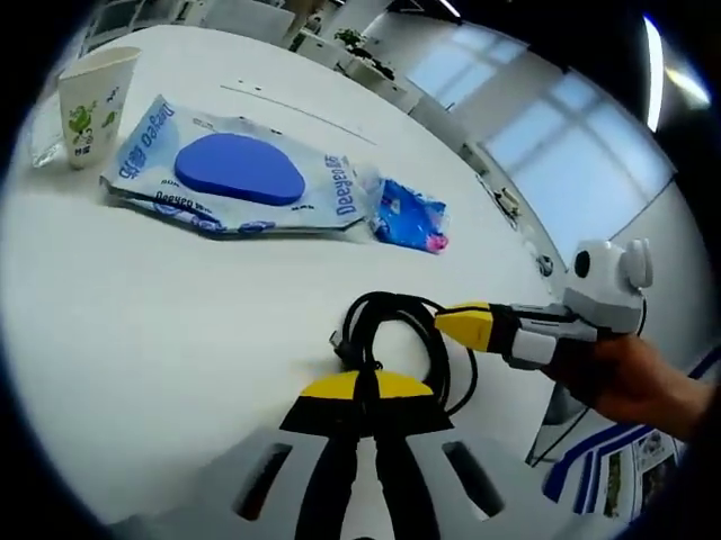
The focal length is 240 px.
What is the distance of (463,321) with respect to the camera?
156mm

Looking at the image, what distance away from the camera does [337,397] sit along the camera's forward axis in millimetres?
82

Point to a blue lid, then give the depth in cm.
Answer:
[237,169], 14.5 cm

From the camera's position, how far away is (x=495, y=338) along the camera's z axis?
0.477 feet

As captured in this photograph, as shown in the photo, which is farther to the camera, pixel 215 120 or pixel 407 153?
pixel 407 153

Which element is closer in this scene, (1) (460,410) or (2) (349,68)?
(1) (460,410)

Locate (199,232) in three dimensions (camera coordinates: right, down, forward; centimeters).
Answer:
(-10.2, -2.2, 11.7)

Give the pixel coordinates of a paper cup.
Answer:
[96, 84]

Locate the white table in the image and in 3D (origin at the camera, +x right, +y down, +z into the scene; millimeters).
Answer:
(169, 304), at (-100, 18, 88)

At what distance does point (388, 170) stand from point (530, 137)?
2.544 m

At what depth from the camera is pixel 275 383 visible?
10.6 cm

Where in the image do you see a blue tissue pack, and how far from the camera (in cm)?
(408, 214), 27.9 cm

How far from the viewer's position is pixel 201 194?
0.124m

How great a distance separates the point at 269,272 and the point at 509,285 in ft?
1.624

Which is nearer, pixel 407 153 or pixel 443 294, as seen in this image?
pixel 443 294

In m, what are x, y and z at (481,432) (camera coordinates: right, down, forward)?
(0.113, 0.163, 0.175)

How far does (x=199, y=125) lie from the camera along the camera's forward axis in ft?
0.452

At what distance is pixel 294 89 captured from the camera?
0.323 meters

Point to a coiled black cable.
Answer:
[391,303]

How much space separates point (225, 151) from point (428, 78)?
4.034 m

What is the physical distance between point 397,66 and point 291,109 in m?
4.634

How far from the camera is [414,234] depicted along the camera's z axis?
0.898 feet
